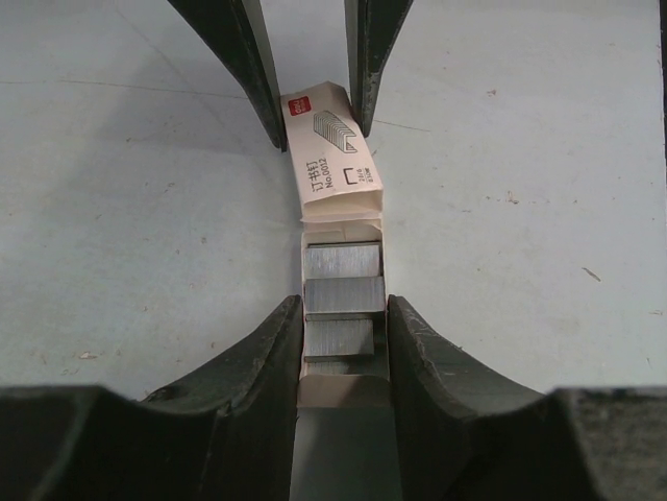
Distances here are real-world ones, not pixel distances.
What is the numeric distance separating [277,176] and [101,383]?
0.100m

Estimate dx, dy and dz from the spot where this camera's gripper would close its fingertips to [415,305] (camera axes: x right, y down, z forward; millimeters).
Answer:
(24, 1, 4)

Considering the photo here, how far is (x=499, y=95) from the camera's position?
197 millimetres

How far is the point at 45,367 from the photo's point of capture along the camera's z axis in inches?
6.22

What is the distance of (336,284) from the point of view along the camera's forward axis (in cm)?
14.8

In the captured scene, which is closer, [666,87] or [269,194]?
[269,194]

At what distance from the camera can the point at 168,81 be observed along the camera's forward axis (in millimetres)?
225

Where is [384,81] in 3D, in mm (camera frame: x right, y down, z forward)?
(24, -79, 208)

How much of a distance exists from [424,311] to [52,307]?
0.137m

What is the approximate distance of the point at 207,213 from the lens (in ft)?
0.600

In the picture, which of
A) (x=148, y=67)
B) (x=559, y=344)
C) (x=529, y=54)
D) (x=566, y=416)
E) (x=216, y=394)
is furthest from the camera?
(x=148, y=67)

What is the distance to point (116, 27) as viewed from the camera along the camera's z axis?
0.252m

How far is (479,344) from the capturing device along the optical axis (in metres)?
0.144

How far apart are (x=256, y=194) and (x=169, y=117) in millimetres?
67

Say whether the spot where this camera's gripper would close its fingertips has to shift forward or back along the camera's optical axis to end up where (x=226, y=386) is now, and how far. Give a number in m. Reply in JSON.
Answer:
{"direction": "back", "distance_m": 0.073}

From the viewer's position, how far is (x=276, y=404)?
8.6 cm

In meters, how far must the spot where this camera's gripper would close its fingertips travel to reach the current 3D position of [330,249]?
0.019

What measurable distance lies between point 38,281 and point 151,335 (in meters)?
0.056

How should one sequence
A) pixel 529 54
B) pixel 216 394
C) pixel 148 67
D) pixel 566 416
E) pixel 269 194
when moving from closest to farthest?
1. pixel 566 416
2. pixel 216 394
3. pixel 269 194
4. pixel 529 54
5. pixel 148 67

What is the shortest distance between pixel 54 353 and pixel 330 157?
0.394 feet

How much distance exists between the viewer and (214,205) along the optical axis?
0.184m

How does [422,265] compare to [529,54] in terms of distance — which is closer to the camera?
[422,265]

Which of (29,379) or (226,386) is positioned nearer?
(226,386)

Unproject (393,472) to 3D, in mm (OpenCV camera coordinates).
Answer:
(18, 65, 130)

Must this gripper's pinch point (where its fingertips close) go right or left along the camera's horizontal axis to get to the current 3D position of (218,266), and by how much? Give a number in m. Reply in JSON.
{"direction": "left", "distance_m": 0.047}

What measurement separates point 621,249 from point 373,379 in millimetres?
100

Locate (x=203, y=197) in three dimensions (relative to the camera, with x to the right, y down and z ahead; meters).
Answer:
(-0.053, -0.022, 0.187)
